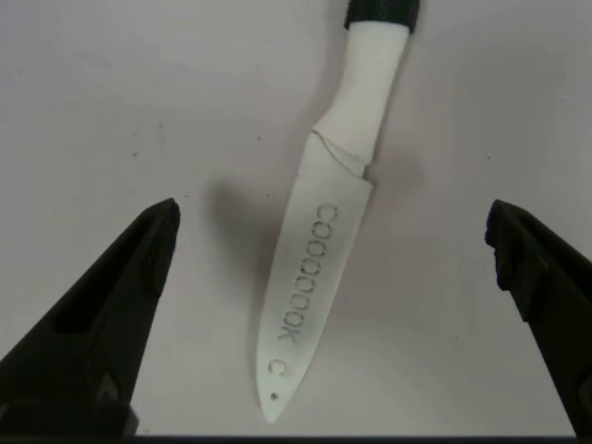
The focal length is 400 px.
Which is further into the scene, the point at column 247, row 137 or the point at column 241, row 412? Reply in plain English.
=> The more distant is the point at column 241, row 412.
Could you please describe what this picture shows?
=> A knife with a white blade and a dark handle end lies on a plain pale surface, with dark gripper fingers visible at the left and right edges.
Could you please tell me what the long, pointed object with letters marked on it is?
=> It appears to be a knife.
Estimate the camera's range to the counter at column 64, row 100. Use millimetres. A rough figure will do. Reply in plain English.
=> I'd say 133 millimetres.
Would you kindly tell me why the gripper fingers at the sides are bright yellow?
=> The gripper fingers are actually black or very dark, not bright yellow.
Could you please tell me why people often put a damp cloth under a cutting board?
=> A damp cloth helps keep the board from sliding around while someone is chopping.
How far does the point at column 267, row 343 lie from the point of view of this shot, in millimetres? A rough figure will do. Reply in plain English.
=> 151 millimetres from the camera.
